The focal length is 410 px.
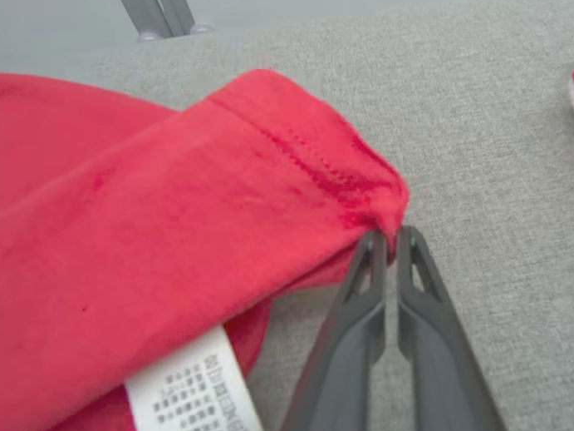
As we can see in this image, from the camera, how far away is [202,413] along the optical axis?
0.099 meters

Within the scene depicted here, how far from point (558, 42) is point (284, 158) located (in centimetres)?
18.8

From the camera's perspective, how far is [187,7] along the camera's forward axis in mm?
543

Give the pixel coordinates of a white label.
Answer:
(193, 404)

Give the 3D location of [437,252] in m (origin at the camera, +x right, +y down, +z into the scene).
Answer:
(0.051, 0.013, 0.132)

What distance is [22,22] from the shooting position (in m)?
0.561

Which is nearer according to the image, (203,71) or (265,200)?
(265,200)

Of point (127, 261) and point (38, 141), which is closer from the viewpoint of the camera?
point (127, 261)

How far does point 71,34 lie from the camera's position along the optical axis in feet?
1.876

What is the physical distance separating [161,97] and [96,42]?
43.5 cm

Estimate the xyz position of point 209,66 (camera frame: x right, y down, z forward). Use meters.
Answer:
(-0.042, -0.082, 0.238)

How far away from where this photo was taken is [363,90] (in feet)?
0.644

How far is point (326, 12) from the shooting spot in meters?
0.535

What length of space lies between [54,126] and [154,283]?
0.097m

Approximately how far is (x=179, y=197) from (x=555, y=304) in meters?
0.114

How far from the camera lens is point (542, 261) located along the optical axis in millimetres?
122

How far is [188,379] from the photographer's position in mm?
102
